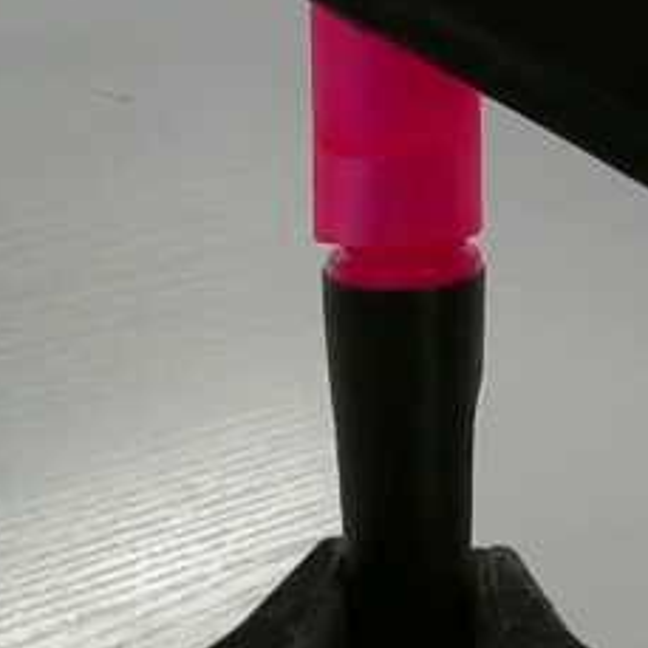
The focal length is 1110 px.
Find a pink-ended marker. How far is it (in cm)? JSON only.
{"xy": [400, 145], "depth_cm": 10.6}
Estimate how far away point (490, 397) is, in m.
0.392
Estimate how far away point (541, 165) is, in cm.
45.9
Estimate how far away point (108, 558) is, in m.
0.310
